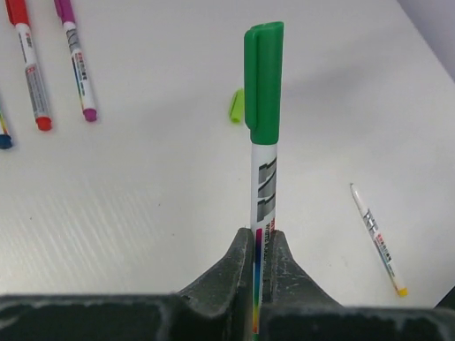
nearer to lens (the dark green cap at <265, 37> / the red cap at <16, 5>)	dark green cap
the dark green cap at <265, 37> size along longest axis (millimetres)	40
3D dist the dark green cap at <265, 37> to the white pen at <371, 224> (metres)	0.30
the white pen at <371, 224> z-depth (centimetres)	38
